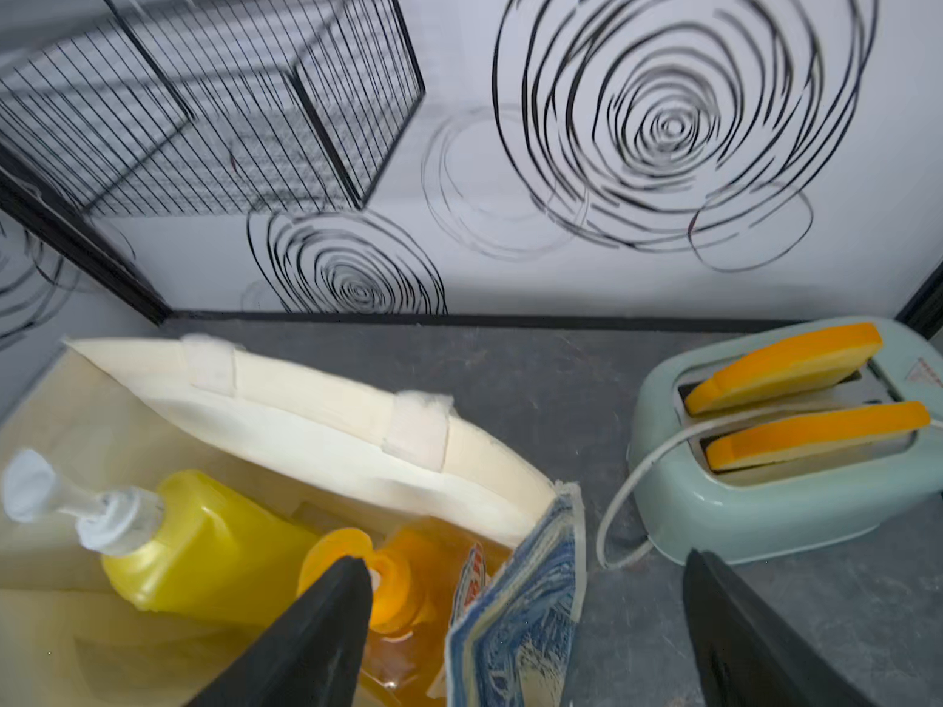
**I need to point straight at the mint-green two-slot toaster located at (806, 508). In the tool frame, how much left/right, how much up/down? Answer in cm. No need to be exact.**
18 cm right / 12 cm down.

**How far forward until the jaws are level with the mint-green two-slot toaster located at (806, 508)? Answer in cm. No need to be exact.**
13 cm.

